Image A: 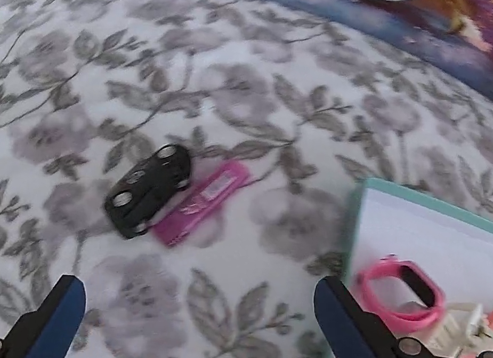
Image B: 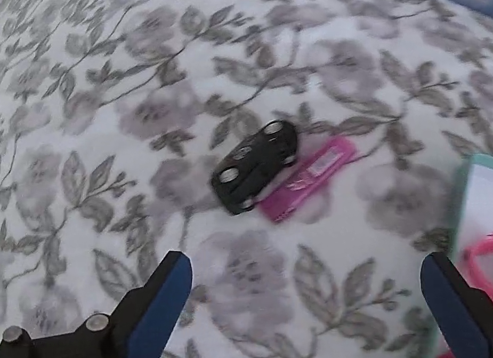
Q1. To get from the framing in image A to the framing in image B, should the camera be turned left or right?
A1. Left.

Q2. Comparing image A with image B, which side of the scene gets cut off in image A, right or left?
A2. Left.

